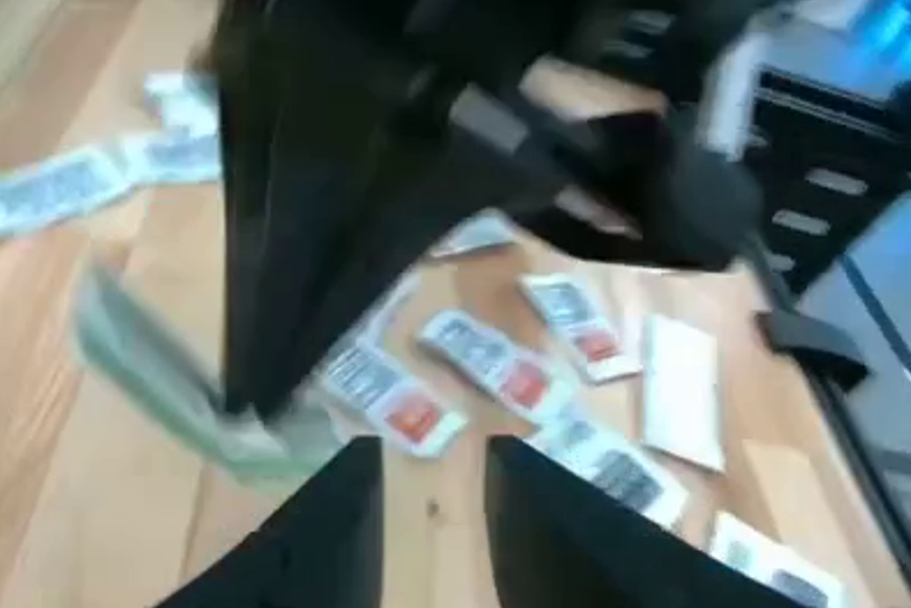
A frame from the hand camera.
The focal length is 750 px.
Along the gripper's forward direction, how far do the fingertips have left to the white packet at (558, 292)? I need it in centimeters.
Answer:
Around 24.4 centimeters.
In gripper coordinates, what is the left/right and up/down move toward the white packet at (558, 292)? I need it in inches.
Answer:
Right: 3.1 inches, down: 1.7 inches.
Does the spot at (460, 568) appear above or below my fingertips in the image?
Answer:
Below.
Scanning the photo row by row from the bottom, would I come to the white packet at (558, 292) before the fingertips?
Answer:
No.
